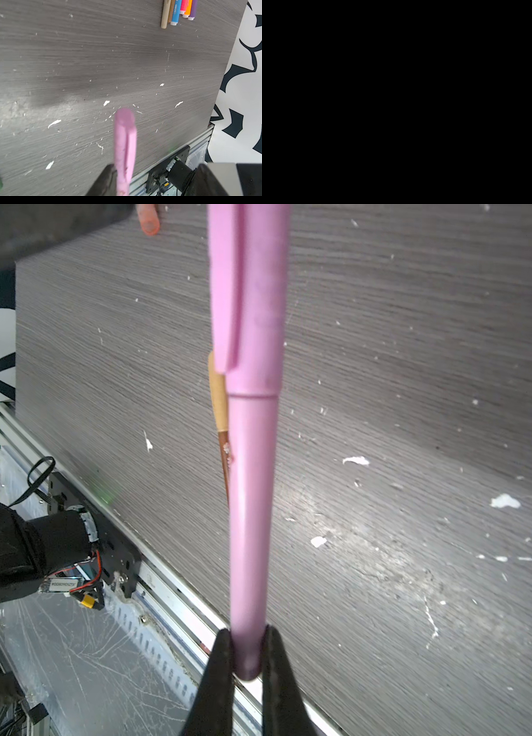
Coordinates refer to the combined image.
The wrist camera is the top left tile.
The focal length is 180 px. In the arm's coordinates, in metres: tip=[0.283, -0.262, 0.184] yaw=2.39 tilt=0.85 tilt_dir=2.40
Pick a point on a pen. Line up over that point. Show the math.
Pen: pixel (125, 156)
Where the gripper would land: (123, 149)
Offset right in the picture ~ 0.001 m
Offset up in the picture ~ -0.007 m
Picture right, in the arm's axes = (cos(yaw), sin(yaw)) = (cos(2.39), sin(2.39)) = (-0.731, 0.683)
Picture up, in the arm's axes = (-sin(yaw), cos(yaw)) = (-0.683, -0.731)
Move = offset right * picture right + offset up * picture up = 0.001 * (-0.731, 0.683) + (-0.007) * (-0.683, -0.731) = (0.004, 0.006) m
New position = tip + move = (0.283, -0.262) + (0.004, 0.006) = (0.287, -0.256) m
Distance to move = sqrt(0.004**2 + 0.006**2) = 0.007 m
Lined up already (within 0.02 m)? 0.007 < 0.02, so yes
